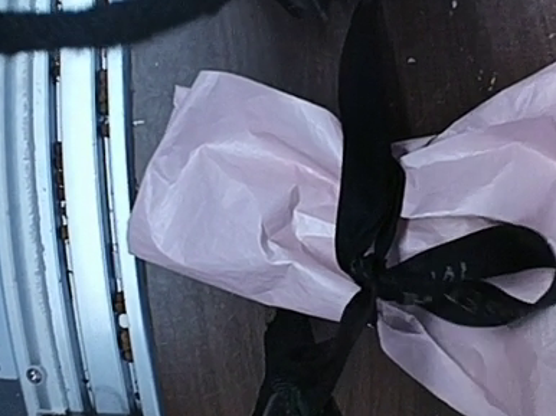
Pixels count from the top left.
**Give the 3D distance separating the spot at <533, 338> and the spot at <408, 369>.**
About 58 mm.

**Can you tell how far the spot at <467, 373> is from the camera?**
About 196 mm.

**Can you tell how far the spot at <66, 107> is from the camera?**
About 253 mm.

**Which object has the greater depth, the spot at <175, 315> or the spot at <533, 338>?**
The spot at <175, 315>.

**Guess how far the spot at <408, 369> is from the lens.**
About 197 mm.

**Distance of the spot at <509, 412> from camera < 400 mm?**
Yes.

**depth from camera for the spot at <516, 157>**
About 184 mm.

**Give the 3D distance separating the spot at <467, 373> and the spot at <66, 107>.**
About 245 mm.

